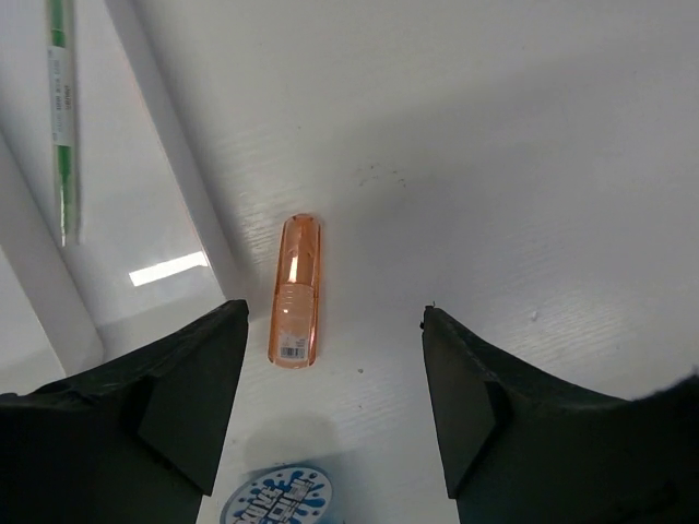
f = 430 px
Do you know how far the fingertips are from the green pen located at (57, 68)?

7.9 in

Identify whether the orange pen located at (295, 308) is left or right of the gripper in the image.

left

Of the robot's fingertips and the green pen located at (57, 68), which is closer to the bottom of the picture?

the robot's fingertips

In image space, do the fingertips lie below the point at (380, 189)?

yep

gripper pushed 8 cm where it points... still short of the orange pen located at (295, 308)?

nope

